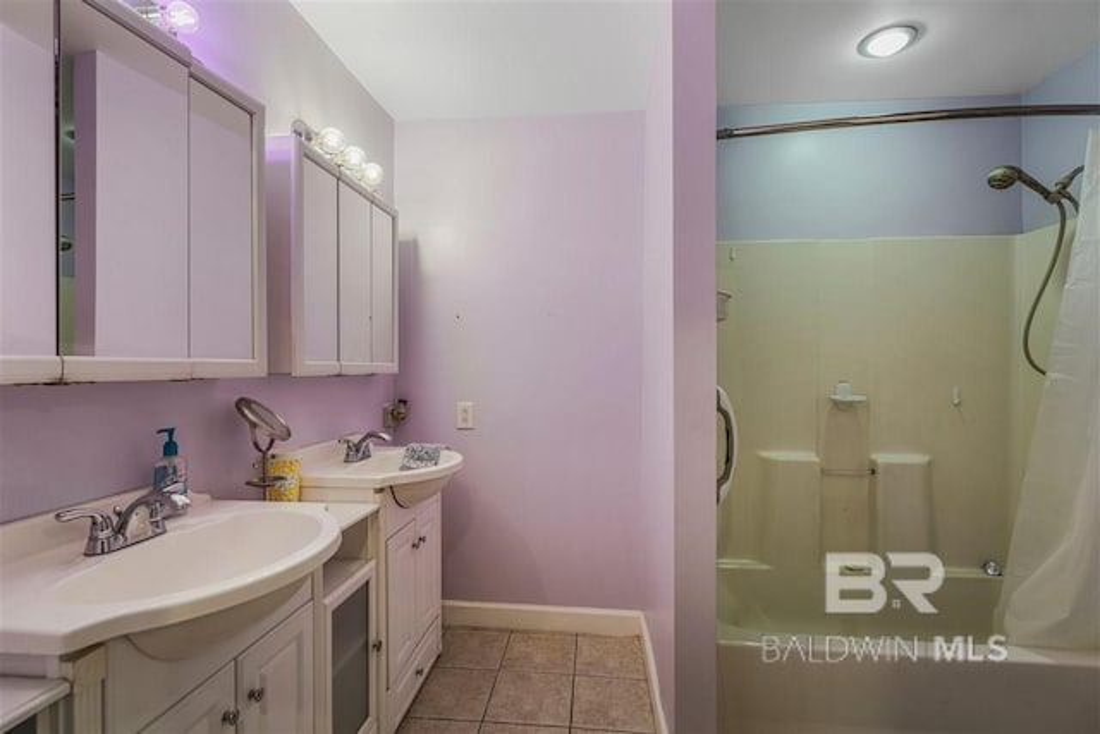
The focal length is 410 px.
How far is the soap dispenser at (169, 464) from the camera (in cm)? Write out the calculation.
Endpoints: (169, 426), (169, 492)
True span ≈ 15.4 cm
Apparent span = 492 - 426 = 66 px
Depth = focal length * true span / apparent span = 410 * 15.4 / 66 = 95.7 cm
